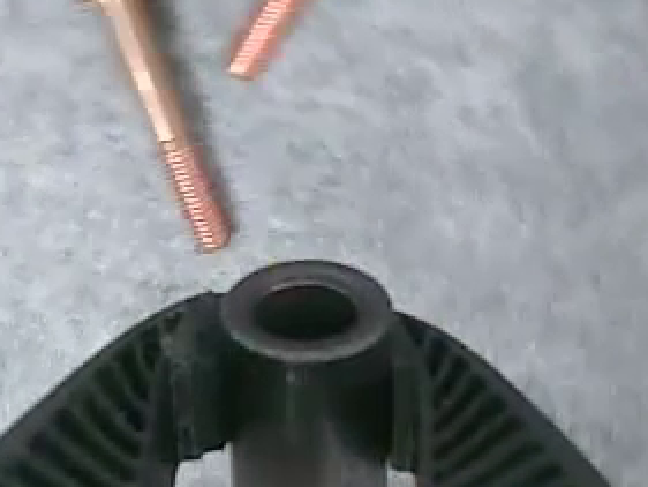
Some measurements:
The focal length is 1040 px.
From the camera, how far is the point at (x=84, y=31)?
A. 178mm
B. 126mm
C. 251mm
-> C. 251mm
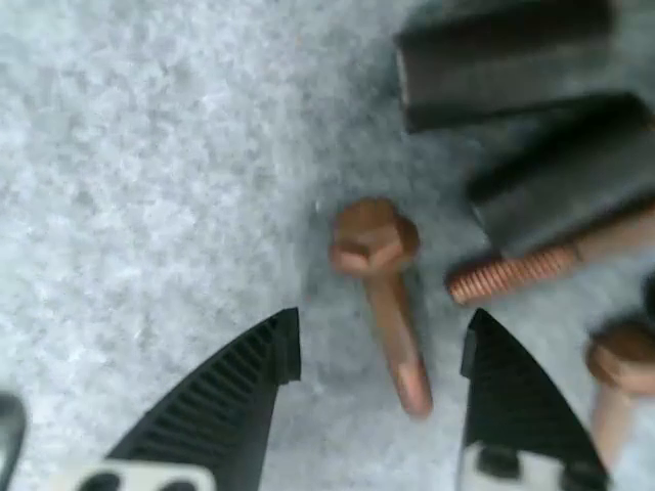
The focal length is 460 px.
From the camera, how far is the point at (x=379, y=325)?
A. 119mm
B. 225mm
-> A. 119mm
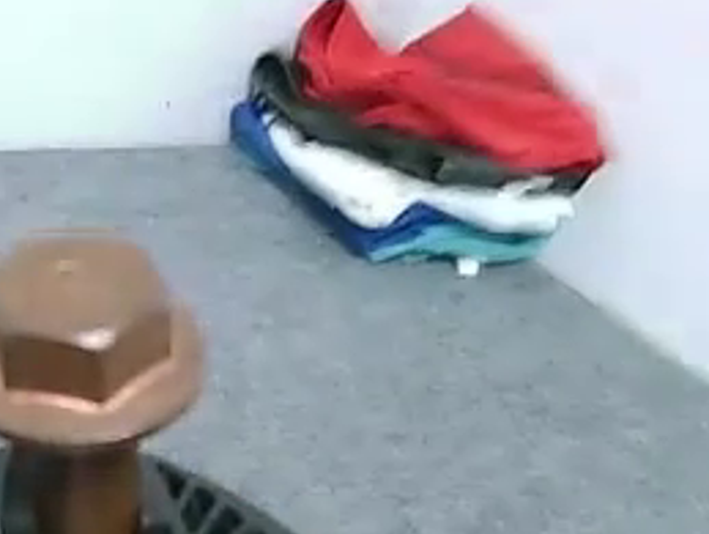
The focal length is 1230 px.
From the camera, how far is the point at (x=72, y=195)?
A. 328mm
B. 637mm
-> B. 637mm
